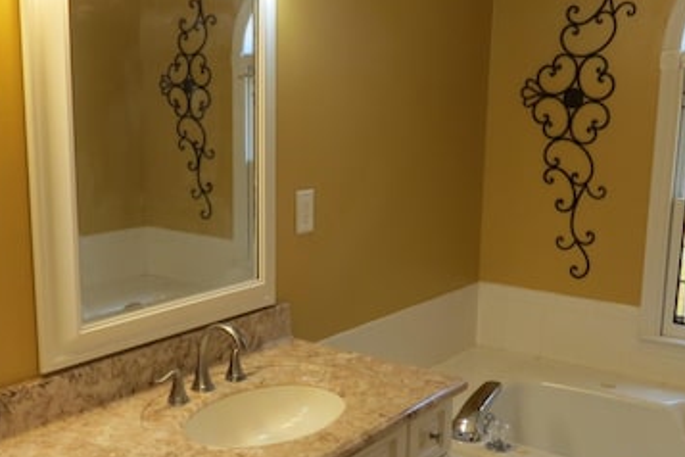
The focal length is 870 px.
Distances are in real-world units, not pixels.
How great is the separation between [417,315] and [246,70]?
1.26 metres

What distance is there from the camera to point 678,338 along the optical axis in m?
3.19

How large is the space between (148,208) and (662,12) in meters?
1.97

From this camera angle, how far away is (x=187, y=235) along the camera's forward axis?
2.13 m

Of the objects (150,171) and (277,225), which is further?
(277,225)

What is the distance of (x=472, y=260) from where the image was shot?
351 cm

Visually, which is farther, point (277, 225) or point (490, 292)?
point (490, 292)

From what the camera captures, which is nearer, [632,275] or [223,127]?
[223,127]

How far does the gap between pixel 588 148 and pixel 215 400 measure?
1.89 m

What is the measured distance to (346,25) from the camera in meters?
2.59

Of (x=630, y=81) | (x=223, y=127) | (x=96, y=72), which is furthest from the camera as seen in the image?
(x=630, y=81)

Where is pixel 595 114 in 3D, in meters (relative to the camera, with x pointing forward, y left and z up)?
(3.22, -0.92, 0.41)

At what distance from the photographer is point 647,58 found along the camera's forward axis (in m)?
3.09

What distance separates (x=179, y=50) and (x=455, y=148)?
1.44m

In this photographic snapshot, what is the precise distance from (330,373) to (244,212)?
49 cm

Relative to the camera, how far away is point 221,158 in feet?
7.35

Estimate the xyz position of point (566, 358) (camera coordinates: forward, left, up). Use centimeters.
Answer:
(342, -88, -51)

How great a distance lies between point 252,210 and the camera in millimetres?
2320

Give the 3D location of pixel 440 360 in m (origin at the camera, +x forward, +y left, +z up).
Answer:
(3.32, -0.37, -0.50)

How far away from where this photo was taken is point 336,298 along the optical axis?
2.70 meters

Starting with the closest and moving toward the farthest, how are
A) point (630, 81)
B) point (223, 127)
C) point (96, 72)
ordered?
1. point (96, 72)
2. point (223, 127)
3. point (630, 81)

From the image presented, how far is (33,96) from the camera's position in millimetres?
1681

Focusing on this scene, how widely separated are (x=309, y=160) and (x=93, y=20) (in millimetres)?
855
